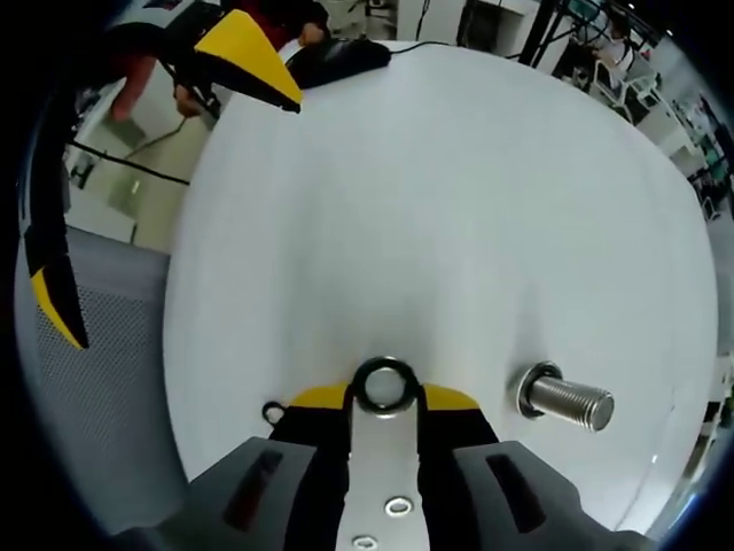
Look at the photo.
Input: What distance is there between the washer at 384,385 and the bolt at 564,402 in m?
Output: around 0.095 metres
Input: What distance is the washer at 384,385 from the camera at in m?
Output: around 0.125 metres
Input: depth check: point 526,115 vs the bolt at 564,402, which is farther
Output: point 526,115
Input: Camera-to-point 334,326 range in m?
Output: around 0.132 metres
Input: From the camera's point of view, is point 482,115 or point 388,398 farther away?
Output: point 482,115
